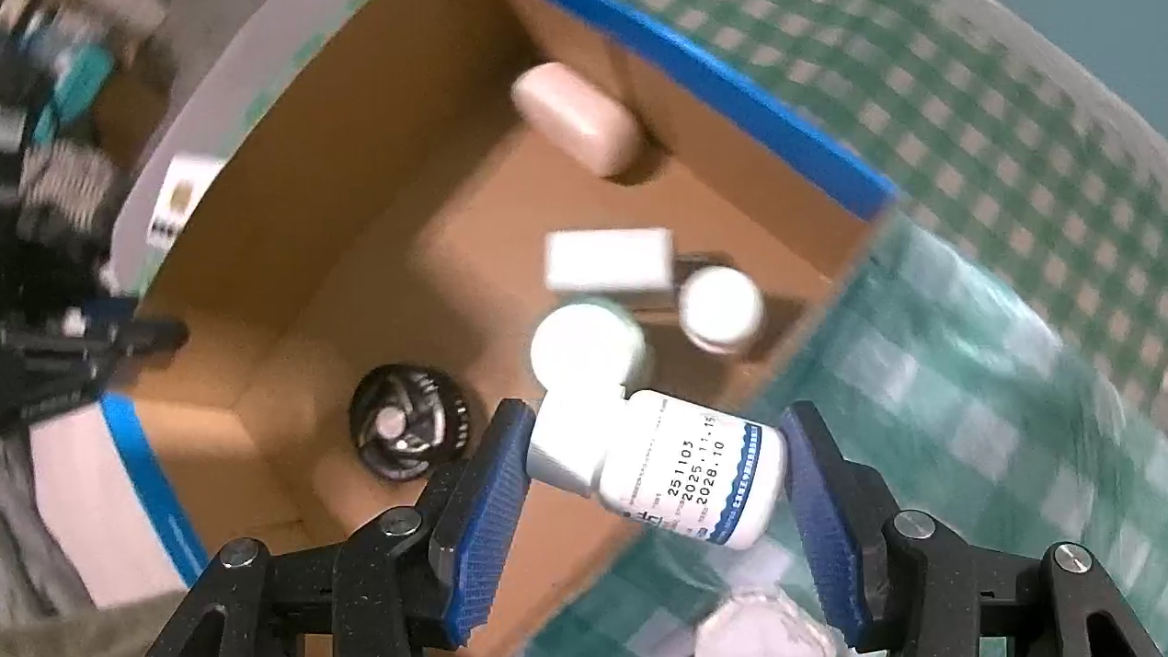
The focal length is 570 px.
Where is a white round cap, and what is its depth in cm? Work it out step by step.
Position in the image: (722, 305)
Endpoints: (721, 267), (721, 352)
Size in the image = 352 − 267 = 85 px
Actual size ≈ 3.2 cm
Distance = focal length × actual size / size in the image = 570 × 3.2 / 85 = 21.5 cm
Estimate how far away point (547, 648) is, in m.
0.235
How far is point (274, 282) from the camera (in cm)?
26.1
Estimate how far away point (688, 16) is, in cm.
71.8
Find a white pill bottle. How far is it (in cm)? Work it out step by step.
Position in the image: (681, 466)
Endpoints: (536, 423), (778, 496)
Size in the image = √((778 − 536)² + (496 − 423)²) = 253 px
Actual size ≈ 5.1 cm
Distance = focal length × actual size / size in the image = 570 × 5.1 / 253 = 11.5 cm
